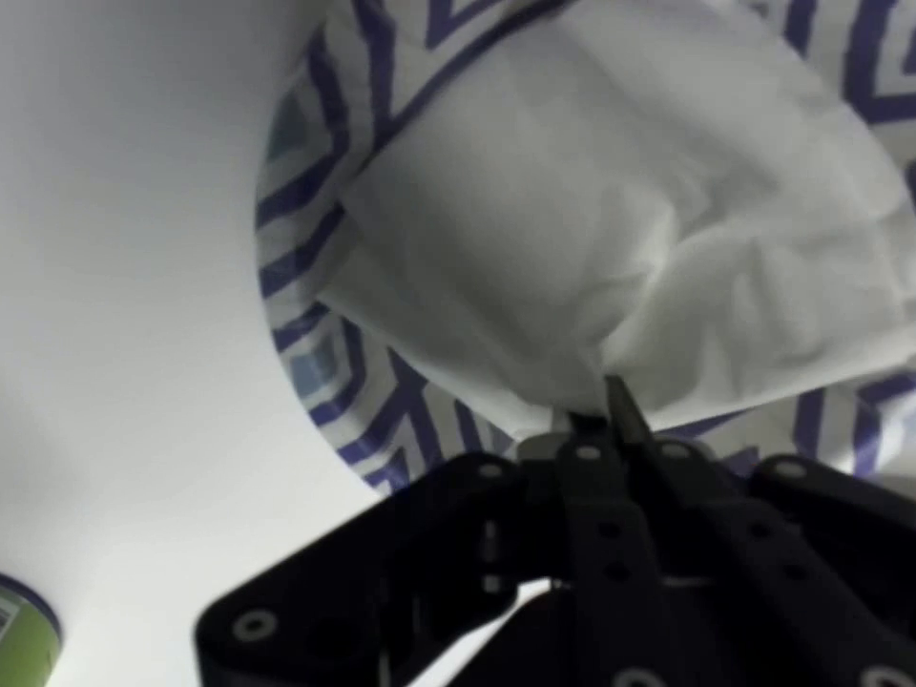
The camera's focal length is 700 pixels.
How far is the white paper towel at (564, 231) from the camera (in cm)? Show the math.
Real size ≈ 13.6 cm
Endpoints: (322, 299), (878, 145)
Size in pixels = √((878 − 322)² + (299 − 145)²) = 577 px
Distance = focal length × real size ÷ size in pixels = 700 × 13.6 ÷ 577 = 16.5 cm
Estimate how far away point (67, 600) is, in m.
0.21
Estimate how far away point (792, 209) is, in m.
0.16
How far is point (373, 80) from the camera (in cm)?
15.5
